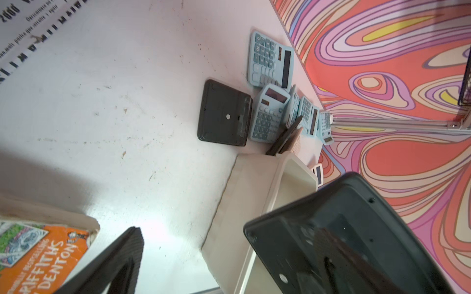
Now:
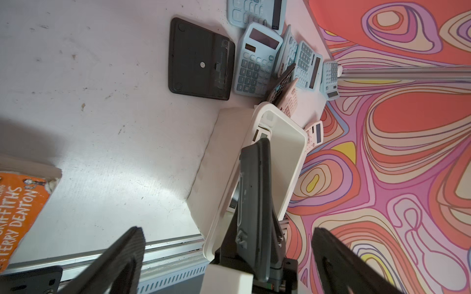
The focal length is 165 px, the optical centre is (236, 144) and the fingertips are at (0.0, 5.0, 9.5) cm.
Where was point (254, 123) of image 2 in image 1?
[280, 171]
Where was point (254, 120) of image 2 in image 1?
[280, 169]
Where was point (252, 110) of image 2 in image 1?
[275, 158]
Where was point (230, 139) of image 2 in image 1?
[252, 183]
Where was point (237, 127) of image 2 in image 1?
[259, 173]
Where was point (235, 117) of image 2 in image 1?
[255, 163]
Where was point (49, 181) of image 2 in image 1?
[91, 234]
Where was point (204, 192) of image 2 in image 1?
[224, 240]
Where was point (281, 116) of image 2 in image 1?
[300, 164]
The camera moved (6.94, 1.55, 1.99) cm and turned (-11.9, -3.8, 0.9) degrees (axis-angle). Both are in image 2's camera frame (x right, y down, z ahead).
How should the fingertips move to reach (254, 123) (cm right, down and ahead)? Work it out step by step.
Same point in image 1: (280, 171)
Lens distortion: small
Corrected for the turn = (280, 171) rotated by (11.9, 3.8, -0.9) degrees = (292, 136)
Disparity in x = 292 − 254 = 38 px
Pixels from centre = 292 − 236 = 56 px
Depth = (focal length × move right − pixels from centre × move ahead) / disparity = (165 × 6.94 − 56 × 1.99) / 38 = (1145.1 − 111.44) / 38 = 1033.66 / 38 = 27.2 cm
Right of the camera ≈ 3.0 cm
Down from the camera ≈ -3.3 cm
From the fingertips = (right, down, depth) − fingertips = (3.0, -3.3, 27.2) − (0.0, 5.0, 9.5) = (3.0, -8.3, 17.7) cm
Between the fingers? no
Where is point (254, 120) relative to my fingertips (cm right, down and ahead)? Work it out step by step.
Same point in image 1: (280, 169)
Lens distortion: small
Corrected for the turn = (280, 169) rotated by (11.9, 3.8, -0.9) degrees = (292, 134)
Disparity in x = 292 − 254 = 38 px
Pixels from centre = 292 − 236 = 56 px
Depth = (focal length × move right − pixels from centre × move ahead) / disparity = (165 × 6.94 − 56 × 1.99) / 38 = (1145.1 − 111.44) / 38 = 1033.66 / 38 = 27.2 cm
Right of the camera ≈ 3.0 cm
Down from the camera ≈ -3.7 cm
From the fingertips = (right, down, depth) − fingertips = (3.0, -3.7, 27.2) − (0.0, 5.0, 9.5) = (3.0, -8.7, 17.7) cm
Between the fingers? no
